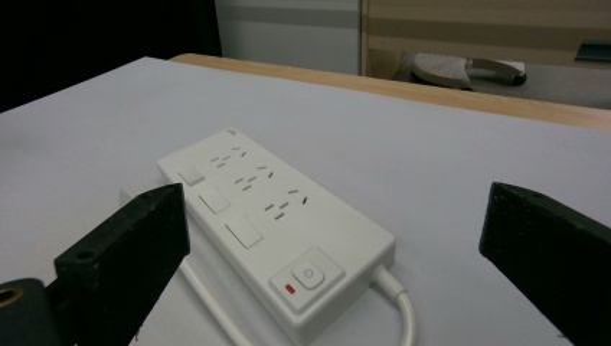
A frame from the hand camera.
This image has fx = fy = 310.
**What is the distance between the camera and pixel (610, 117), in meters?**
0.366 m

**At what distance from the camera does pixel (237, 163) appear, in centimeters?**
28.0 cm

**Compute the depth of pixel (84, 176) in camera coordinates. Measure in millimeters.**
328 mm

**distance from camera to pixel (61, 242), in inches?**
10.1 in

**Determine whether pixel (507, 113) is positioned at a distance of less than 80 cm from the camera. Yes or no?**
yes

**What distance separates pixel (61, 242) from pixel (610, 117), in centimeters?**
58.3 cm

